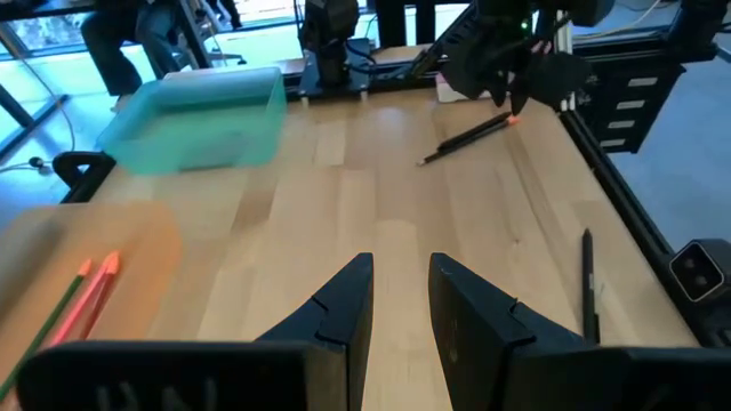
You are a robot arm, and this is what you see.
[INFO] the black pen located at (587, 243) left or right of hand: right
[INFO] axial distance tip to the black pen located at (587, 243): 26.6cm
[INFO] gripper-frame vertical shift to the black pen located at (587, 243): 11.6cm down
